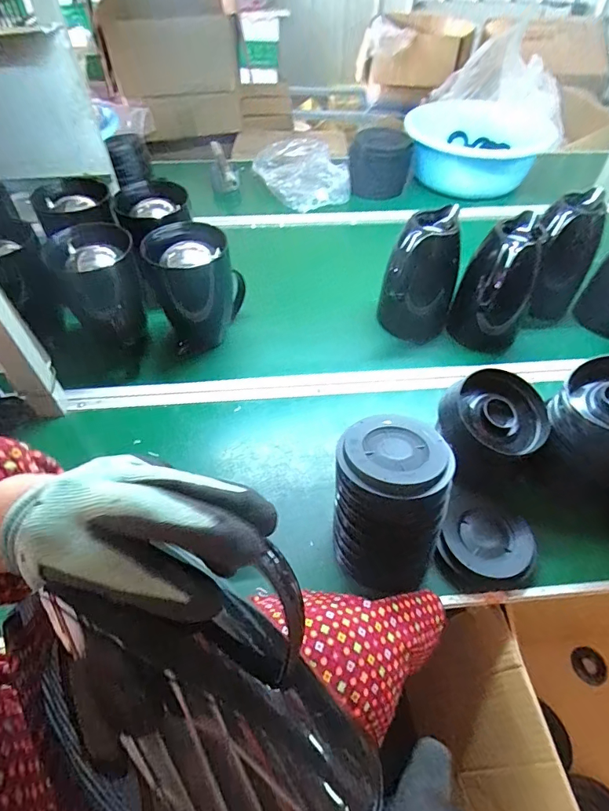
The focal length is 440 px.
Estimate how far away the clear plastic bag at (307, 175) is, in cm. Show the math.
Edges: (252, 169), (348, 169)
Real span ≈ 25.0 cm
Span in the image = 348 - 252 = 96 px
Depth = focal length · real span / span in the image = 440 · 25.0 / 96 = 114.6 cm
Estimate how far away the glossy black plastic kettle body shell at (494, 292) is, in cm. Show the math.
Edges: (526, 210), (471, 351)
Real span ≈ 25.8 cm
Span in the image = √((526 - 471)² + (351 - 210)²) = 151 px
Depth = focal length · real span / span in the image = 440 · 25.8 / 151 = 75.2 cm
